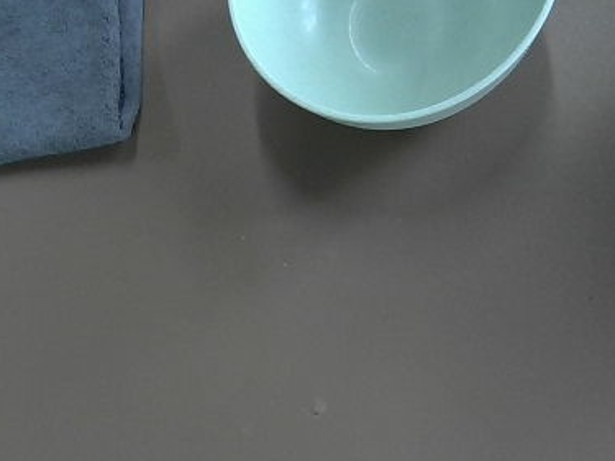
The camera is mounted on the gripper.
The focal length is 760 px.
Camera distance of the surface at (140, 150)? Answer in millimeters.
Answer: The surface at (140, 150) sits about 382 millimeters away.
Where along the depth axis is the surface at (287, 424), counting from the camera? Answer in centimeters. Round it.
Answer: That's 34 centimeters.
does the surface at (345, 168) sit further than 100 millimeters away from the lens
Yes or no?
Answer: Yes
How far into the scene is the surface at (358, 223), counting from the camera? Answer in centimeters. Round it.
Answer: Its depth is about 34 centimeters.
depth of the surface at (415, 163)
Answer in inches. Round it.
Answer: 13 inches or so.
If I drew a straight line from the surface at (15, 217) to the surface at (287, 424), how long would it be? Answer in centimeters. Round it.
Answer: I get 18 centimeters.
